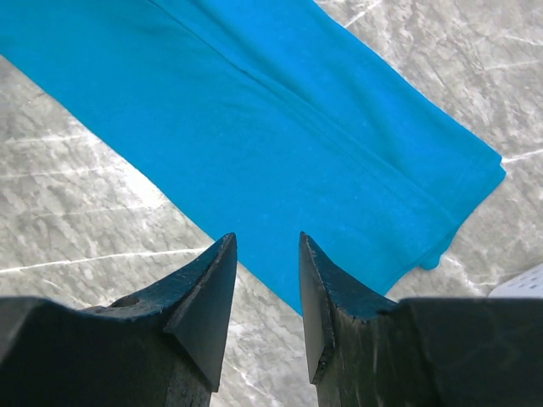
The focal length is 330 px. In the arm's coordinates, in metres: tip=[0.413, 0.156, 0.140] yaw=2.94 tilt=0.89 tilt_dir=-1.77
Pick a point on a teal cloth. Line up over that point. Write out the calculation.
Teal cloth: pixel (272, 126)
Spot straight below the gripper: (273, 227)
Offset right in the picture ≈ 0.000 m
Offset up in the picture ≈ 0.082 m
Picture right, in the arm's axes = (cos(yaw), sin(yaw)) = (cos(2.94), sin(2.94)) = (-0.980, 0.200)
Picture up, in the arm's axes = (-sin(yaw), cos(yaw)) = (-0.200, -0.980)
Move = offset right * picture right + offset up * picture up = 0.000 * (-0.980, 0.200) + 0.082 * (-0.200, -0.980) = (-0.016, -0.080) m
New position = tip + move = (0.413, 0.156) + (-0.016, -0.080) = (0.397, 0.076) m
Length of the move = sqrt((-0.016)^2 + (-0.080)^2) = 0.082 m
Lined up before moving (within 0.02 m)? 0.082 >= 0.02, so no
